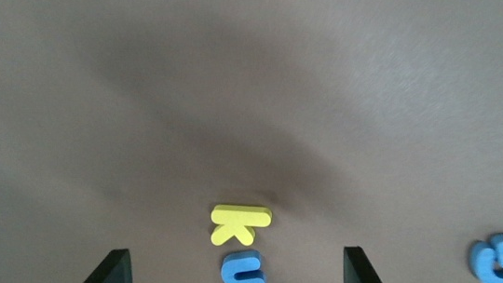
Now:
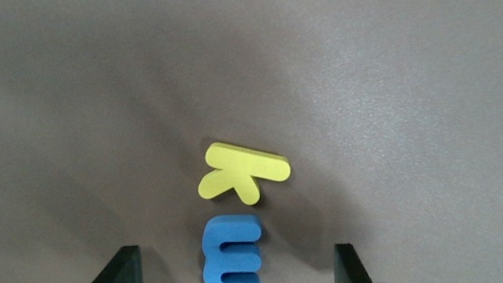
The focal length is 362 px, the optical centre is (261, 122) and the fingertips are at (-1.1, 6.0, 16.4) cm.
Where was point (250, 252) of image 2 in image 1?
[256, 277]
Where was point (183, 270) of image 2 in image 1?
out of view
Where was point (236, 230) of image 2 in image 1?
[243, 263]
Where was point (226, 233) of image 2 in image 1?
[237, 266]
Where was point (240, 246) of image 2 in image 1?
[249, 274]
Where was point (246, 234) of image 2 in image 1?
[250, 265]
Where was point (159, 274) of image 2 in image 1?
out of view
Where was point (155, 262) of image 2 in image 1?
out of view
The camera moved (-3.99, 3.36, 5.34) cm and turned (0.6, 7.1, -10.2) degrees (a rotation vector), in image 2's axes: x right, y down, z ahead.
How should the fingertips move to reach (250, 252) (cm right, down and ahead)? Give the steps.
Match in image 1: (256, 277)
Lens distortion: small
Without the rotation = (256, 277) rotated by (-0.6, -7.1, 10.2) degrees = (183, 276)
Disparity in x = 183 - 250 = -67 px
Pixels from centre = 183 - 261 = -78 px
Depth = (focal length * move right - pixels from centre * move ahead) / disparity = (362 * (-3.99) - (-78) * 5.34) / (-67) = (-1444.38 - (-416.52)) / (-67) = -1027.86 / (-67) = 15.3 cm
Right of the camera = (x - centre x) * depth / focal length = (250 - 261) * 15.3 / 362 = -0.5 cm
Down from the camera = (y - centre y) * depth / focal length = (252 - 122) * 15.3 / 362 = 5.5 cm
From the fingertips = (right, down, depth) - fingertips = (-0.5, 5.5, 15.3) - (-1.1, 6.0, 16.4) = (0.6, -0.5, -1.1) cm
Would closing now pinch that exact spot? yes
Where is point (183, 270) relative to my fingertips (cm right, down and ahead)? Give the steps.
Match in image 1: out of view, so can't triangulate
Estimated depth: about 15.6 cm
Right of the camera = (x - centre x) * depth / focal length = (183 - 261) * 15.6 / 362 = -3.4 cm
Down from the camera = (y - centre y) * depth / focal length = (270 - 122) * 15.6 / 362 = 6.4 cm
From the fingertips = (right, down, depth) - fingertips = (-3.4, 6.4, 15.6) - (-1.1, 6.0, 16.4) = (-2.3, 0.4, -0.8) cm
Would closing now pinch that exact spot? maybe
